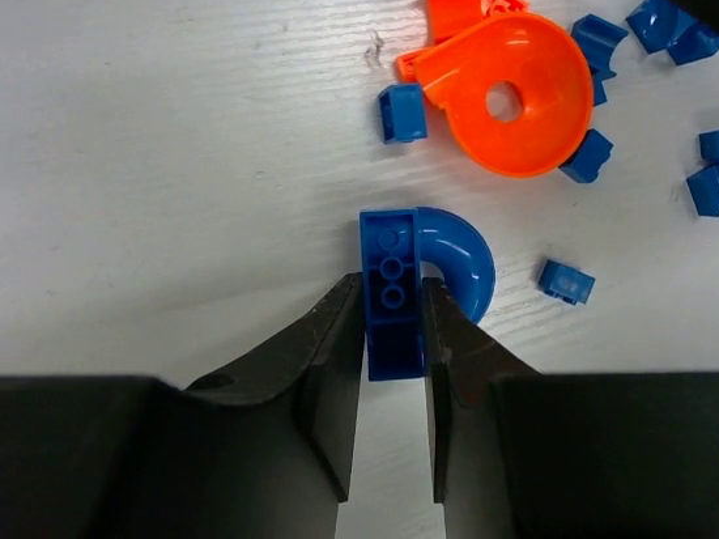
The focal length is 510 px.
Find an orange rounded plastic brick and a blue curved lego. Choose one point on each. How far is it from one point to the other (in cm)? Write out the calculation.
Orange rounded plastic brick: at (520, 49), depth ≈ 15.3 cm
Blue curved lego: at (451, 243), depth ≈ 14.9 cm
Offset in the image plane ≈ 6.2 cm
Depth offset = 15.3 − 14.9 = 0.4 cm
Distance = √(offset in the image plane² + depth offset²) = √(6.2² + 0.4²) = 6.2 cm
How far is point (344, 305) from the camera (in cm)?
11.9
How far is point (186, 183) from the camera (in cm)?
14.4
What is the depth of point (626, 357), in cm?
19.0
